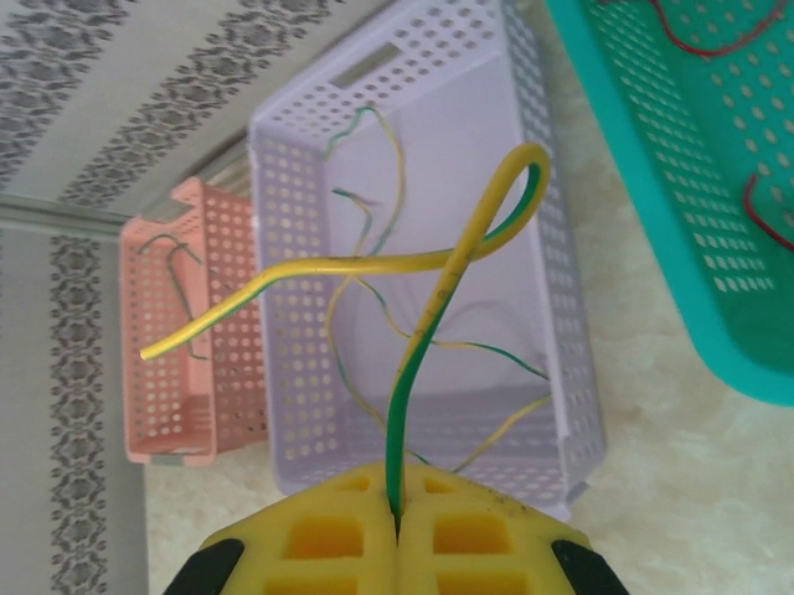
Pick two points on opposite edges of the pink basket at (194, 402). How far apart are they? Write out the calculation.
Physical size ~ 29.2 cm
Opposite edges: (187, 181), (196, 464)
Apparent size = sqrt((196 - 187)**2 + (464 - 181)**2) = 283 px
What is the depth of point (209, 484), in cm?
62.1
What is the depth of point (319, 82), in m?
0.400
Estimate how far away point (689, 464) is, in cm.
28.3
